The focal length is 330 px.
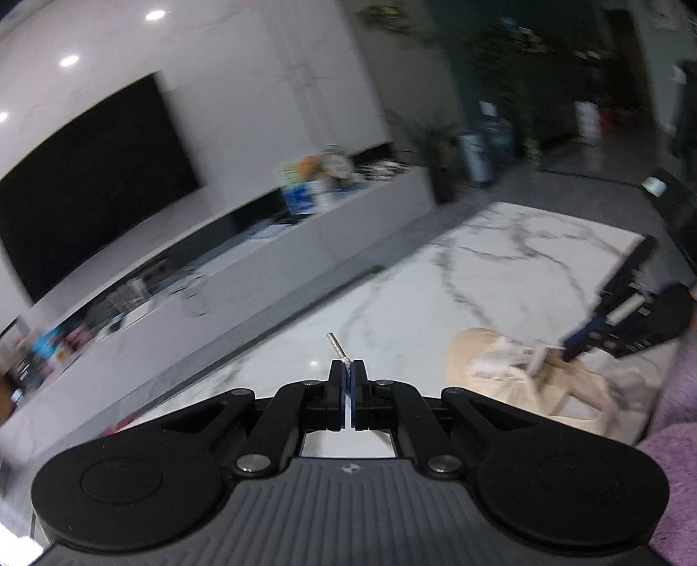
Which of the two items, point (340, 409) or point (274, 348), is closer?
point (340, 409)

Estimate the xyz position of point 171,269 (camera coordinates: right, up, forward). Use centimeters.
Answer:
(-98.2, 11.8, 160.1)

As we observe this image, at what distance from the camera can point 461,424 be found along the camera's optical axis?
0.083m

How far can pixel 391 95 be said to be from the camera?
73.52 inches

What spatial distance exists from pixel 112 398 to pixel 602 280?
201.8 centimetres

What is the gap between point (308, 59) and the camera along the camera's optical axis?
5.105 feet

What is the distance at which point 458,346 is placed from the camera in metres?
0.379

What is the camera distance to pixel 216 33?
1252mm

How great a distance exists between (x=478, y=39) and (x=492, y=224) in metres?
2.267

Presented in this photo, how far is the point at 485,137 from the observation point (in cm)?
197.3

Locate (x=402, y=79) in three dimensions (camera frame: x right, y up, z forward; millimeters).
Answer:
(359, 1445, 1860)

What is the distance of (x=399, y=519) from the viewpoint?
1.67 inches

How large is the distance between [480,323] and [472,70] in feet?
8.184

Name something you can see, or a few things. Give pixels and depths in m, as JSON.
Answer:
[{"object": "marble table", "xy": [522, 244], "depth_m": 0.623}]

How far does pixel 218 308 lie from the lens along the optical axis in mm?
1520

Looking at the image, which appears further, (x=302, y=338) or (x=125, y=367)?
(x=125, y=367)

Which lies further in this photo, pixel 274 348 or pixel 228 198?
pixel 228 198

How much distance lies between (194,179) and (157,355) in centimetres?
90.4
